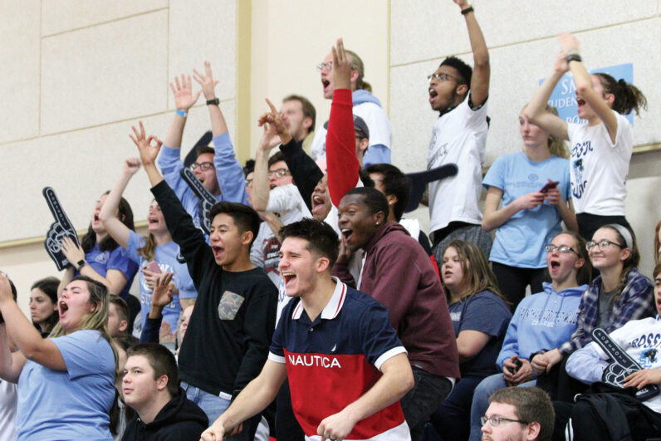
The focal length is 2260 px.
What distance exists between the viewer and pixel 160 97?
19721mm

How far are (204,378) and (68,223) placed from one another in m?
5.97

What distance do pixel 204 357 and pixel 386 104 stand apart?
6.64 m

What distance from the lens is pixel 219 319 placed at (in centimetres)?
1082

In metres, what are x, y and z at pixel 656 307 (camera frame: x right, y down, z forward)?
(1.66, 0.45, 11.55)

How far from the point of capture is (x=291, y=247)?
29.3 feet

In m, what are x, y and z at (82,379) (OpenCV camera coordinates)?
(-1.25, 0.81, 11.39)

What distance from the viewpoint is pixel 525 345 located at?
12216 mm

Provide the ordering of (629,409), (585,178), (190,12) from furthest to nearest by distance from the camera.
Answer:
1. (190,12)
2. (585,178)
3. (629,409)

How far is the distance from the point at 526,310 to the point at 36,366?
2.82 m

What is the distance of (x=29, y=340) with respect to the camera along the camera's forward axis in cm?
1070

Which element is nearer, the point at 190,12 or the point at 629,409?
the point at 629,409

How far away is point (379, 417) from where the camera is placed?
8.42 meters

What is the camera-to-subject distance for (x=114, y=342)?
484 inches

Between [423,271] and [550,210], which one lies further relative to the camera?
[550,210]

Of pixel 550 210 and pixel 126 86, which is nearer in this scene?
pixel 550 210

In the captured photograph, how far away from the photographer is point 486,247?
1421 cm

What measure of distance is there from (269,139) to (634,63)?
357cm

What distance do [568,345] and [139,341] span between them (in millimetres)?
2993

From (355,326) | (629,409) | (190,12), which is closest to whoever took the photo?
(355,326)

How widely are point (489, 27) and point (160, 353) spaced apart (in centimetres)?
628

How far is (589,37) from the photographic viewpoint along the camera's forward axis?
50.4 feet

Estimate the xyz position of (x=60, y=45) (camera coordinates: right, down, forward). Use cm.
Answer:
(-254, -165, 2121)
